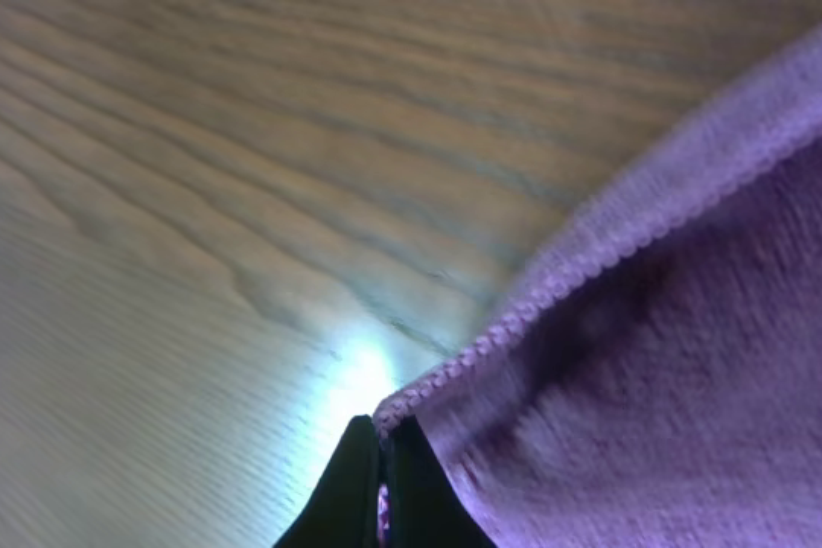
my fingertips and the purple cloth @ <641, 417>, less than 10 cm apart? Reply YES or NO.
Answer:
YES
